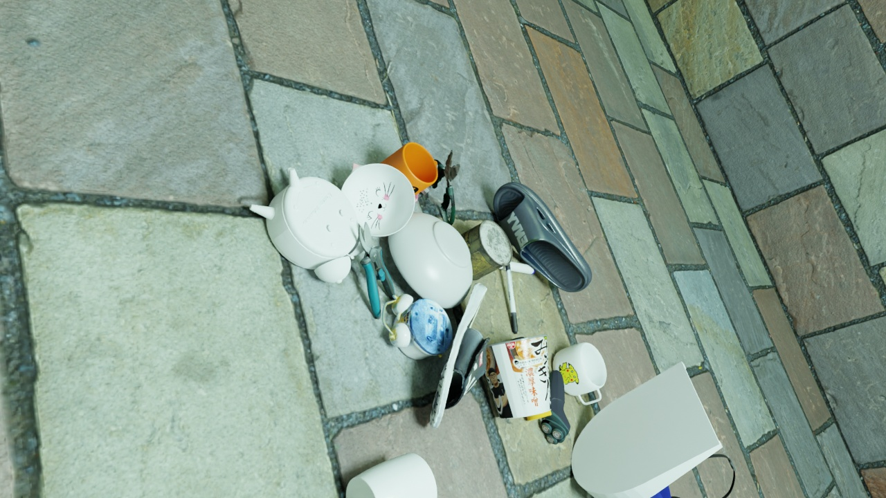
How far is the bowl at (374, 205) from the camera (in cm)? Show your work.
Edges: (341, 190), (414, 190)
Actual size across the view: about 11.4 cm
Size in pixels = 414 - 341 = 73 px
Focal length: about 640 px
Depth = focal length * actual size / size in pixels = 640 * 11.4 / 73 = 99.9 cm
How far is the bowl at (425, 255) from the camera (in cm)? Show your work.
Edges: (403, 227), (466, 295)
Actual size across the view: about 15.2 cm
Size in pixels = sqrt((466 - 403)^2 + (295 - 227)^2) = 93 px
Depth = focal length * actual size / size in pixels = 640 * 15.2 / 93 = 104.6 cm
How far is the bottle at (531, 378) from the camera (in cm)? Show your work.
Edges: (528, 338), (535, 419)
Actual size across the view: about 14.6 cm
Size in pixels = sqrt((535 - 528)^2 + (419 - 338)^2) = 81 px
Depth = focal length * actual size / size in pixels = 640 * 14.6 / 81 = 115.4 cm
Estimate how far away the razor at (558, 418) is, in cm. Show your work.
Edges: (551, 371), (562, 442)
Actual size across the view: about 13.2 cm
Size in pixels = sqrt((562 - 551)^2 + (442 - 371)^2) = 72 px
Depth = focal length * actual size / size in pixels = 640 * 13.2 / 72 = 117.3 cm
